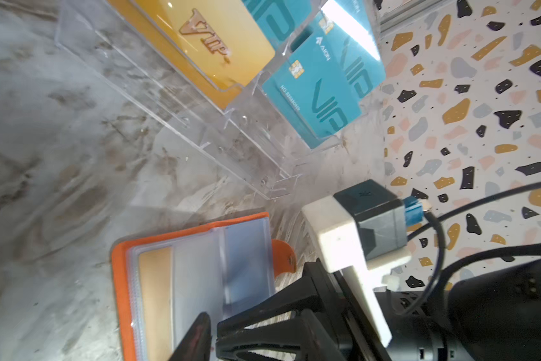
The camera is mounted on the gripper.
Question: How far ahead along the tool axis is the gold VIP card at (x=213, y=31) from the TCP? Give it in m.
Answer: 0.096

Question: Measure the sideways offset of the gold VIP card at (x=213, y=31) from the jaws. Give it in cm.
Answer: left 2.3

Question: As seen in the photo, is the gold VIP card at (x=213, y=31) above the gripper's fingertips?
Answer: yes

